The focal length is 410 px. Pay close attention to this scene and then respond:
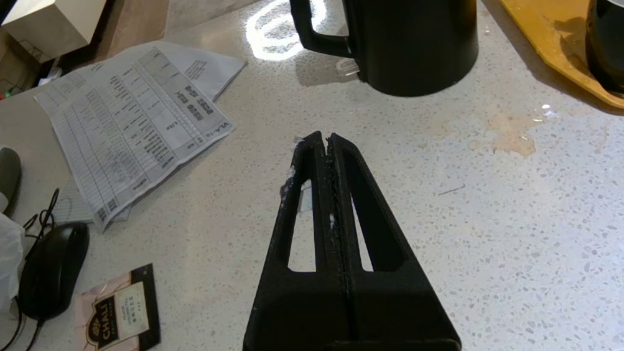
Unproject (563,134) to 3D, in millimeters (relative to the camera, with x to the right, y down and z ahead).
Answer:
(229, -38, 383)

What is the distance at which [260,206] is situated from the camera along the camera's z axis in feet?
1.415

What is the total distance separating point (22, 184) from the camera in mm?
578

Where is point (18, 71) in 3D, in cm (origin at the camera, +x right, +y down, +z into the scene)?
(-165.4, -58.8, 218.0)

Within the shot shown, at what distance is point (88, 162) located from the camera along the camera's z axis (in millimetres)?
543

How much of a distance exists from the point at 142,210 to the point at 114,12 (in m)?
2.781

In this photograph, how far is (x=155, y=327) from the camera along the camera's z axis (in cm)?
39.1

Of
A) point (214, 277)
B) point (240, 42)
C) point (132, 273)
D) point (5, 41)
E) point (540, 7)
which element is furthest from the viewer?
point (5, 41)

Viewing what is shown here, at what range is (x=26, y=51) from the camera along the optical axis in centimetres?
226.6

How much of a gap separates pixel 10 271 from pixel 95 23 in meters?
2.380

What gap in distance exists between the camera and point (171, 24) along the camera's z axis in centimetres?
234.1

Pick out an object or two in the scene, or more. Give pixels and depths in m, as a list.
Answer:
- tabletop [511,216]: 0.354 m

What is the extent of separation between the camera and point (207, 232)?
17.05 inches

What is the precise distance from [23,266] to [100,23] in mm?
2706

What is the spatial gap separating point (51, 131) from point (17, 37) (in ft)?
6.833

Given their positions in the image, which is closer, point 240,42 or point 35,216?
point 35,216

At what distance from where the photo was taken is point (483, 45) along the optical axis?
0.475 m

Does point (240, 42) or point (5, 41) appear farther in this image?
point (5, 41)
